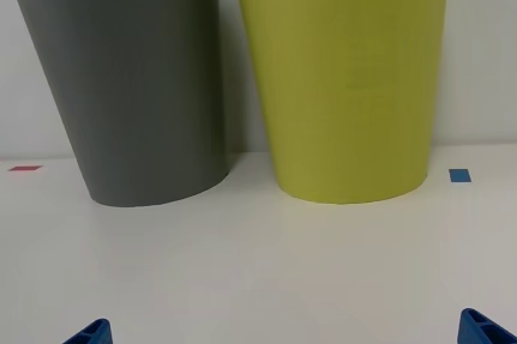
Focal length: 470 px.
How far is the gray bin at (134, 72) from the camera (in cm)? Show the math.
Physical size ≈ 16.3 cm
Edges: (49, 83), (219, 76)
Apparent size = √((219 − 49)² + (83 − 76)²) = 170 px
Distance from the camera = focal length × physical size / apparent size = 470 × 16.3 / 170 = 45.1 cm
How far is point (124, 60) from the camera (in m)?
0.414
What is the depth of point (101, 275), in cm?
35.5
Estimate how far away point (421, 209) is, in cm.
41.2
